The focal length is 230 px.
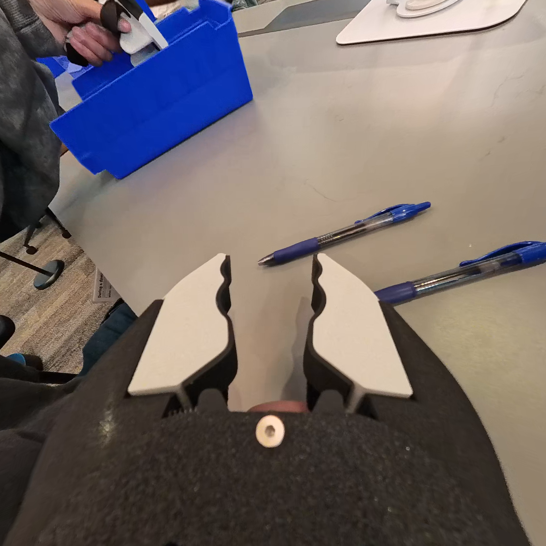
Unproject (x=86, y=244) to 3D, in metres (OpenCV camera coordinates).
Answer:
(-0.266, -0.040, 0.326)

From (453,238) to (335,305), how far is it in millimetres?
134

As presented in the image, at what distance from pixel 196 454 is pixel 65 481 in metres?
0.026

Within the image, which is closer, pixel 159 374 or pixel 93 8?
pixel 159 374

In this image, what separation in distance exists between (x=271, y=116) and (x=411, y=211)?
25.9cm

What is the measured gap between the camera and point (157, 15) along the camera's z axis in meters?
0.872

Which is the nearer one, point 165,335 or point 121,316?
point 165,335

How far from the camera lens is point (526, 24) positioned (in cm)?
24.6

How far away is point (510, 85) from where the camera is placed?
0.214 meters

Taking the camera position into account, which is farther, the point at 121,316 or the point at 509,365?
the point at 121,316

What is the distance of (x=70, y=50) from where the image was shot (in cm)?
35.8

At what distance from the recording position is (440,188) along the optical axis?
0.614ft

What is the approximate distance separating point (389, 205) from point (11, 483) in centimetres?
36.0

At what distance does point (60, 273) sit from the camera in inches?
65.49

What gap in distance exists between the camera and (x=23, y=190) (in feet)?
1.124

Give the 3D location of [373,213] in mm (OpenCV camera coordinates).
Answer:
(86, -50, 196)

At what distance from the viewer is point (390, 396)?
0.198ft

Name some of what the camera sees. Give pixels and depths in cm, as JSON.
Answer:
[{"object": "grey table", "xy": [384, 133], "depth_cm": 23.8}, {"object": "bin", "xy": [165, 97], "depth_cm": 32.4}, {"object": "blue pen", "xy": [342, 235], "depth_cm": 18.7}, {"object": "white mat", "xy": [419, 20], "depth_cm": 31.4}]
